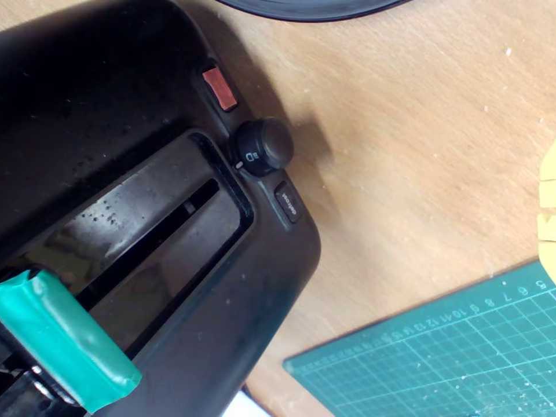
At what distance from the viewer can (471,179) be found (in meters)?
0.287

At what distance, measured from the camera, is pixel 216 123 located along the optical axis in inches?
10.55

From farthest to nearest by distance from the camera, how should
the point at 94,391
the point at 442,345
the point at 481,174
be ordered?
the point at 442,345
the point at 481,174
the point at 94,391

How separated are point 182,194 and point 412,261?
0.209 meters

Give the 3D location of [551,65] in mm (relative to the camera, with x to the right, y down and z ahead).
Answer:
(149, -78, 228)

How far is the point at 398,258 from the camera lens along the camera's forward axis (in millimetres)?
360

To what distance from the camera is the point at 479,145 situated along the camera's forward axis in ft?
0.890

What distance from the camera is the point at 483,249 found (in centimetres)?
31.2

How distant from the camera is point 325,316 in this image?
18.08 inches

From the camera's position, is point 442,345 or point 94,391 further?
point 442,345

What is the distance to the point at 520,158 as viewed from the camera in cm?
26.3

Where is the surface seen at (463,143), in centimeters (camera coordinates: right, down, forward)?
(12.2, -4.2, 27.6)

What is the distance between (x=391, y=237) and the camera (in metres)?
0.351

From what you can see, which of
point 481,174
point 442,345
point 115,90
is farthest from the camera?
point 442,345

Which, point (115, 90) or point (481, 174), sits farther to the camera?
point (481, 174)

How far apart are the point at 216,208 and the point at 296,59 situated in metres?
0.127

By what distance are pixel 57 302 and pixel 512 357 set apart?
0.352 meters

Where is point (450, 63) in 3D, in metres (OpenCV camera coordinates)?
(0.103, -0.087, 0.255)

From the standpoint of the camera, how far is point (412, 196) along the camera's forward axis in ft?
1.044

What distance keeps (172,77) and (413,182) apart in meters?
0.181

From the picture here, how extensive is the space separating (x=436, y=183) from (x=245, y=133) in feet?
0.463

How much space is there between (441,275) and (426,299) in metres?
0.035

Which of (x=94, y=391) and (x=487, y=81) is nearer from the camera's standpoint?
(x=94, y=391)
